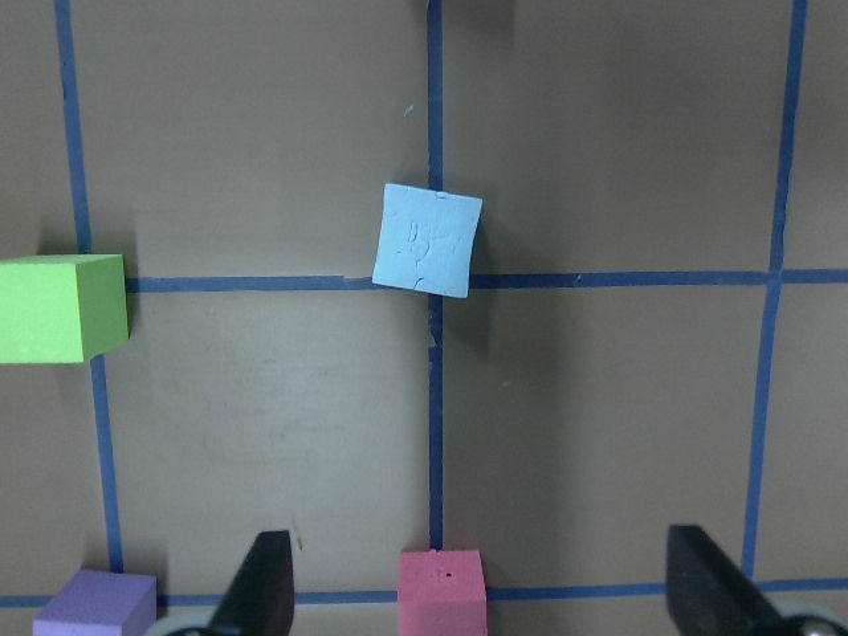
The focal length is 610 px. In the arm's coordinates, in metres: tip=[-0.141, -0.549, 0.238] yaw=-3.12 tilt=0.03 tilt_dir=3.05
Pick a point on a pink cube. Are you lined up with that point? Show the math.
Pink cube: pixel (440, 588)
Going straight down, the gripper lands at: (436, 355)
Offset right in the picture ≈ -0.002 m
Offset up in the picture ≈ -0.156 m
Picture right, in the arm's axes = (cos(yaw), sin(yaw)) = (cos(-3.12), sin(-3.12)) = (-1.000, -0.022)
Picture up, in the arm's axes = (-sin(yaw), cos(yaw)) = (0.022, -1.000)
Move = offset right × picture right + offset up × picture up = -0.002 × (-1.000, -0.022) + (-0.156) × (0.022, -1.000) = (-0.001, 0.156) m
Goal = tip + move = (-0.141, -0.549) + (-0.001, 0.156) = (-0.142, -0.393) m
Distance to move = √((-0.001)² + 0.156²) = 0.156 m
Lined up (within 0.02 m)? 0.156 ≥ 0.02, so no
